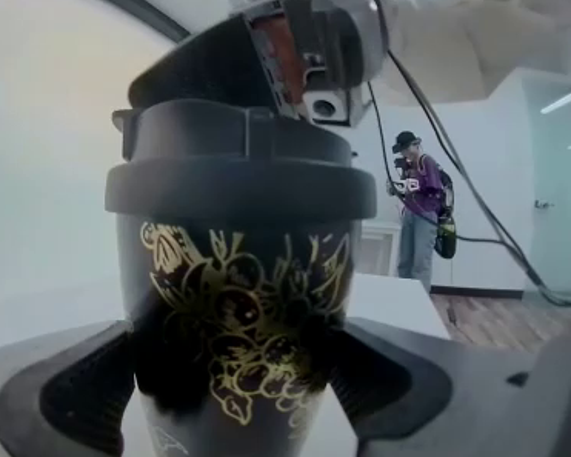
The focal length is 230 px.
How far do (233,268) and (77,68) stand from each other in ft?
3.12

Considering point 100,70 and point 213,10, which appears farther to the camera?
point 213,10

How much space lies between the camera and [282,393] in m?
0.08

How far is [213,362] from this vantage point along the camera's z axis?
6.9 cm

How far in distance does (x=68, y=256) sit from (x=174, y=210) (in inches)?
32.66

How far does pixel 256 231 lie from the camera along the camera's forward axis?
2.45 inches

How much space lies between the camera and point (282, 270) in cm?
6.8

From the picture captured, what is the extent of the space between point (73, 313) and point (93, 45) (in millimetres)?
908

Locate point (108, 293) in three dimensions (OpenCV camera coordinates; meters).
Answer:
(-0.321, 0.131, 0.347)

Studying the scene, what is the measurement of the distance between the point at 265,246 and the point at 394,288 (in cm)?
53.3

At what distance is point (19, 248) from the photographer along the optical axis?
15.31 inches

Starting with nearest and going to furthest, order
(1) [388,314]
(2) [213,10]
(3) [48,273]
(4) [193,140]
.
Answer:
(4) [193,140] → (1) [388,314] → (3) [48,273] → (2) [213,10]

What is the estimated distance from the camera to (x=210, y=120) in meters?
0.06

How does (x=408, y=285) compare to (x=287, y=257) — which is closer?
(x=287, y=257)

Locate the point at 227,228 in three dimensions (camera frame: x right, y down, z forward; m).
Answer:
(-0.015, 0.000, 0.060)

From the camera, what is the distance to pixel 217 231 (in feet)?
0.20

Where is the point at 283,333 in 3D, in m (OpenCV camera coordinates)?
(0.000, 0.034, 0.074)

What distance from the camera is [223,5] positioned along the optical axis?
0.74 metres

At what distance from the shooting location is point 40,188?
438 mm

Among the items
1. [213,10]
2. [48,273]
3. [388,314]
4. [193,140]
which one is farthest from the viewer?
[213,10]

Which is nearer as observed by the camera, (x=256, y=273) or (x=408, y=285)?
(x=256, y=273)

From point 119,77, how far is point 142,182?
1.00 meters

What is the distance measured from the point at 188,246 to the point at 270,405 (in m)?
0.07
